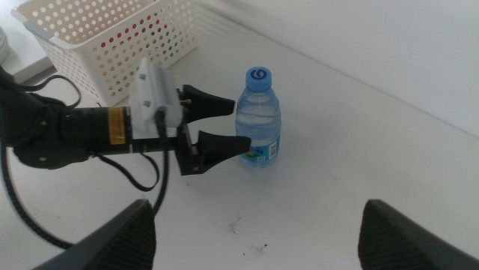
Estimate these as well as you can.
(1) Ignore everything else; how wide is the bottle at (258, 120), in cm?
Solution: I'd estimate 6.0 centimeters.
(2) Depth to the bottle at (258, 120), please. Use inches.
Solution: It's 17.2 inches away.
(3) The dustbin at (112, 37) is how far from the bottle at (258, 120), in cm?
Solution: About 27.1 centimeters, straight-line.
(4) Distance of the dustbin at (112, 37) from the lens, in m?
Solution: 0.525 meters.
